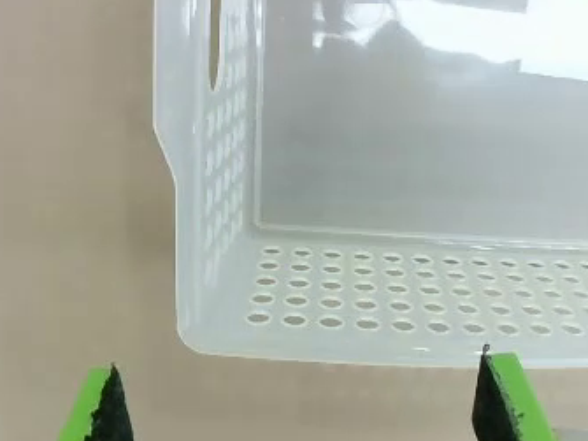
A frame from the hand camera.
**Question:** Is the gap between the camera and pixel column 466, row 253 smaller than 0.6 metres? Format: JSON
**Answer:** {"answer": true}

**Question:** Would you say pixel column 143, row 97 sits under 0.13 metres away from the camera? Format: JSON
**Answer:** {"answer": false}

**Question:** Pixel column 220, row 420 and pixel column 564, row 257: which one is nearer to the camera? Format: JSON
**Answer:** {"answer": "pixel column 564, row 257"}

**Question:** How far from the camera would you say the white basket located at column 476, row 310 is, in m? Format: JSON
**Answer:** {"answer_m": 0.217}

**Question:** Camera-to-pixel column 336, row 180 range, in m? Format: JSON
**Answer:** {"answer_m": 0.254}

